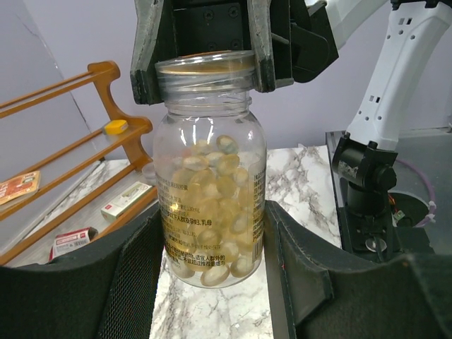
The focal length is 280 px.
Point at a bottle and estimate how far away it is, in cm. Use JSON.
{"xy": [210, 145], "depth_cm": 10.2}
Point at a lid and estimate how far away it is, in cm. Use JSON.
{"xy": [212, 72], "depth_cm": 9.3}
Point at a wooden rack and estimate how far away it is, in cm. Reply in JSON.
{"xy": [101, 73], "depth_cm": 60.3}
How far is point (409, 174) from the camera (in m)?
0.565
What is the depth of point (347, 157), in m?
0.435
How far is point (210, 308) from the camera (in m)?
0.411
